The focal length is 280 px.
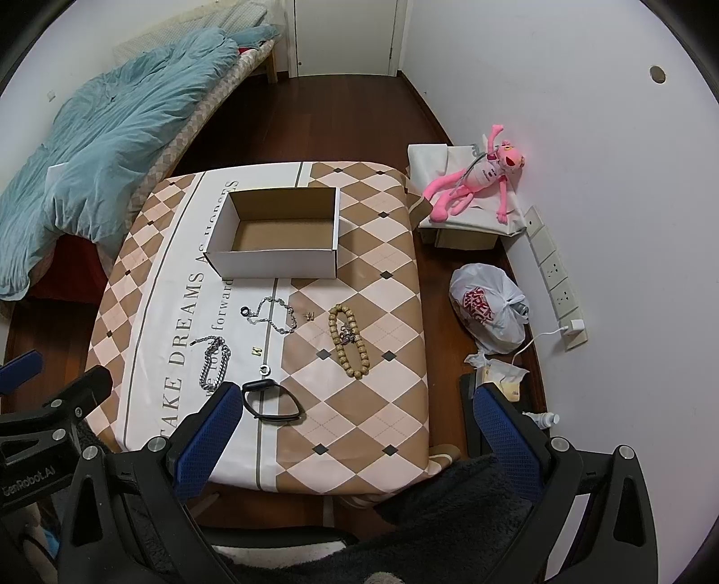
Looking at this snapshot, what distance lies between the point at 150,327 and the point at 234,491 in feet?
1.86

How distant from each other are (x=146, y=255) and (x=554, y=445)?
1.919ft

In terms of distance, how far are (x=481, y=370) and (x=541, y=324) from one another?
0.24 meters

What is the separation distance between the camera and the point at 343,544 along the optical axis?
0.26m

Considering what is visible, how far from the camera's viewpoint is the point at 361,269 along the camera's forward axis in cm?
40.8

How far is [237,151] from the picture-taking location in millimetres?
1227

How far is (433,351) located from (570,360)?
16.55 inches

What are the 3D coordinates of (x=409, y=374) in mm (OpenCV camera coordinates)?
(66, 88, 344)

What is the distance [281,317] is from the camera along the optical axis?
0.37 meters

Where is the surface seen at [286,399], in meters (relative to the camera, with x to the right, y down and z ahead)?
(-0.088, 0.116, 0.323)

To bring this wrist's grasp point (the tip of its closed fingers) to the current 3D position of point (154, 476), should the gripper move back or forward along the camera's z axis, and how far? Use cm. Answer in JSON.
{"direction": "back", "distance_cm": 8.0}

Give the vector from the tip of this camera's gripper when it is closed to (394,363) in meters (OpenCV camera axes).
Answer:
(0.046, 0.038, 0.221)

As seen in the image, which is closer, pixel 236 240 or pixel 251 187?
pixel 236 240

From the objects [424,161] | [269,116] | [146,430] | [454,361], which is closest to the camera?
[146,430]

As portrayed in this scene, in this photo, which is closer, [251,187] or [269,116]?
[251,187]

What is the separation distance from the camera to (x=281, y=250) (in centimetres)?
33.0

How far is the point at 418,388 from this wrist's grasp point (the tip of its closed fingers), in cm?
23.1

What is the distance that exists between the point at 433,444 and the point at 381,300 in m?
0.54

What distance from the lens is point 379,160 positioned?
1.22 m

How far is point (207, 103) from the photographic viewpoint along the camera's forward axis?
2.371ft

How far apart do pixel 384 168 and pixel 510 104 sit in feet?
2.12

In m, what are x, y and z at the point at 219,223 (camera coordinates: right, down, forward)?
(-0.202, -0.120, 0.358)

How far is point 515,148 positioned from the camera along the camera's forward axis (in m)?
0.69

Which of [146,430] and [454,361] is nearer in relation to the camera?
[146,430]

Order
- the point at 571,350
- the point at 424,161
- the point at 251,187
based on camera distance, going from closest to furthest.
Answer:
the point at 251,187
the point at 571,350
the point at 424,161

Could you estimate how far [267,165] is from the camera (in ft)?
1.66

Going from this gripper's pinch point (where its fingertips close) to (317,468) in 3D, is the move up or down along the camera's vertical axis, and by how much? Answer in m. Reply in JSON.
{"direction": "down", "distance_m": 0.158}
